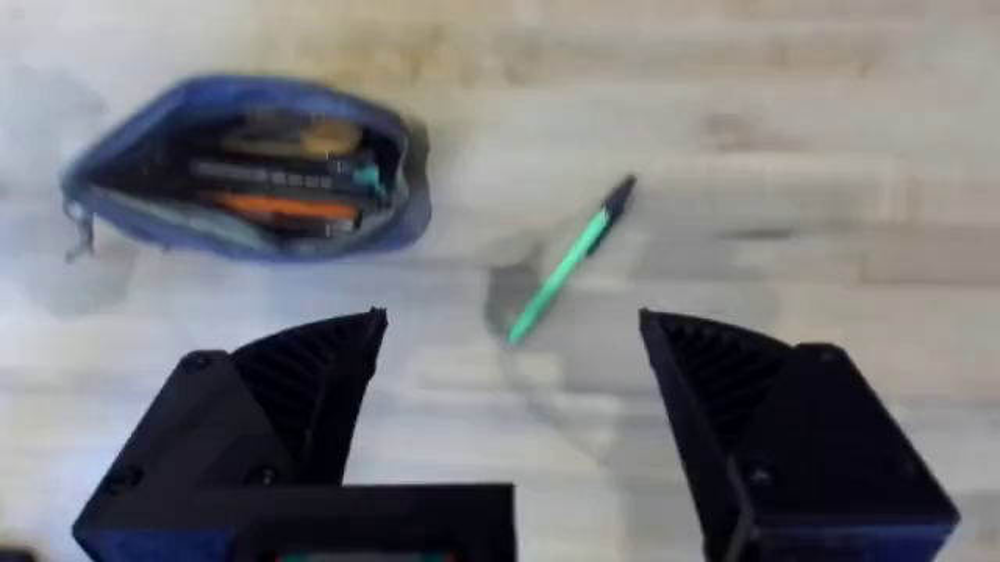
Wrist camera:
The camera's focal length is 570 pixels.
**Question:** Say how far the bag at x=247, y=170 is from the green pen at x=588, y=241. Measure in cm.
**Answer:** 24.1 centimeters

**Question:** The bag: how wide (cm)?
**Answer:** 10.9 centimeters

